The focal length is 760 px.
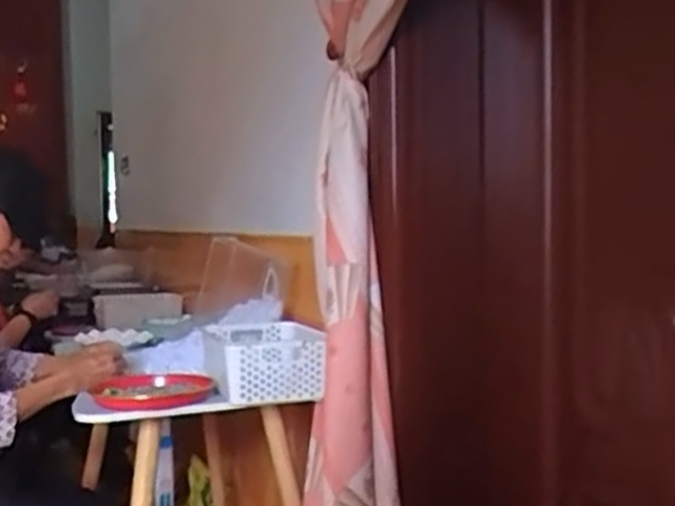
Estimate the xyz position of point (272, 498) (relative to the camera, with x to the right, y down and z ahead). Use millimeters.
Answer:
(-186, 703, 2192)

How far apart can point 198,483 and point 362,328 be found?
1.379m

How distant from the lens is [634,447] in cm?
103.2

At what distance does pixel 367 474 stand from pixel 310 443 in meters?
0.164

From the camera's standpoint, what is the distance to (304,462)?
4.619 feet

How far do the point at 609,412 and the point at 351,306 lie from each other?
0.441 metres

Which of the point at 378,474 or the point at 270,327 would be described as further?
the point at 270,327

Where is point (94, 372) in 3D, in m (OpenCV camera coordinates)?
(-0.477, 0.235, 1.504)

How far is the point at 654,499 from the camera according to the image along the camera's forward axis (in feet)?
3.323

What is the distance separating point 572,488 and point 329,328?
459 mm

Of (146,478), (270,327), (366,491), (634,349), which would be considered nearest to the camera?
(634,349)

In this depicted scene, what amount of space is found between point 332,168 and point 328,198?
2.70 inches

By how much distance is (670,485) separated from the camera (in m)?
0.982

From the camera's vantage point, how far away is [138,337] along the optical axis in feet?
6.239

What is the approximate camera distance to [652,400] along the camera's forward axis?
3.309ft

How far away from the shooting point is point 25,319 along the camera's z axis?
7.723 feet

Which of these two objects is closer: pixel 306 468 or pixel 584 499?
pixel 584 499

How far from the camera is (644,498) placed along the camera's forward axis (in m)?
1.028

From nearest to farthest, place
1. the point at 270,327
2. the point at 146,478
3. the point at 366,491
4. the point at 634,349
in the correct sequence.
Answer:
the point at 634,349 → the point at 366,491 → the point at 146,478 → the point at 270,327

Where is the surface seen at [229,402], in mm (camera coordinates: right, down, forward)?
(-188, 260, 1332)

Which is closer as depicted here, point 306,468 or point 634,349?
point 634,349

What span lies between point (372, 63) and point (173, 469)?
1.676 metres

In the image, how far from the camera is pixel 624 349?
107.7cm
